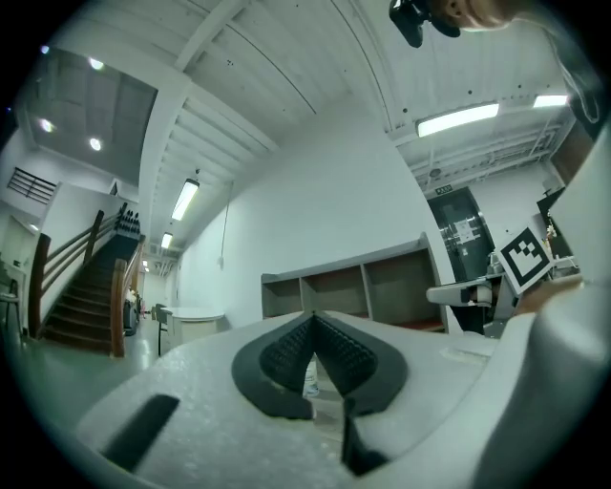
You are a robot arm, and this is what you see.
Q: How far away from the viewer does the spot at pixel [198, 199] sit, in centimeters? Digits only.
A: 219.8
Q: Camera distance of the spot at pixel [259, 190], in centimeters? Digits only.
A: 140.8
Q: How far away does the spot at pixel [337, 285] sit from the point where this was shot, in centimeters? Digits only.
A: 70.8
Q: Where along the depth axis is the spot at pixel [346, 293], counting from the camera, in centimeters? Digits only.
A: 67.2
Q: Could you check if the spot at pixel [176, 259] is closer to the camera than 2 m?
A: No.
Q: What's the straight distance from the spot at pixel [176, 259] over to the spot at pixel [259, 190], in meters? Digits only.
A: 4.830
